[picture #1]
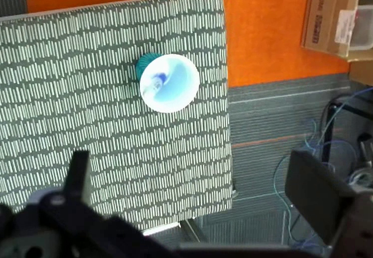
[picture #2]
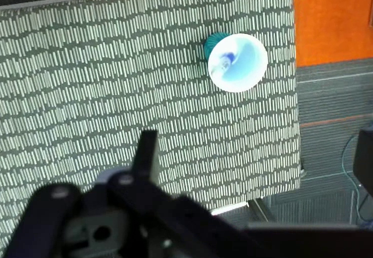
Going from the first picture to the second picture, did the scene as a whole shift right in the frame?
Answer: Yes.
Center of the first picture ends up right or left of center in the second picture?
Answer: Right.
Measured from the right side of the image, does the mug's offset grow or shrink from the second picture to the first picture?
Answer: Grow.
